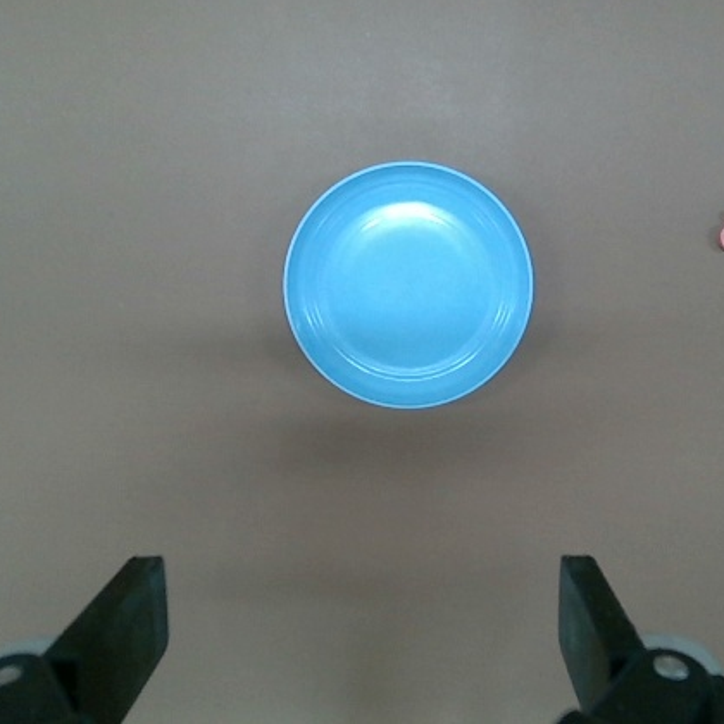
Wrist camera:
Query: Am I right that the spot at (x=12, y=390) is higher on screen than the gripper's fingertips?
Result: Yes.
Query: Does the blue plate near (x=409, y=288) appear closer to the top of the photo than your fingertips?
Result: Yes.
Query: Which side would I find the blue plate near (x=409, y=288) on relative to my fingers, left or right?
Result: Right.
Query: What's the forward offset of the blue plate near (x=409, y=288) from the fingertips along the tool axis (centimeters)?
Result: 39.3 centimeters.
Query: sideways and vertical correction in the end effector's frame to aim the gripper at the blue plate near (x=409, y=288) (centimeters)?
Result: Right: 1.1 centimeters, then up: 5.2 centimeters.
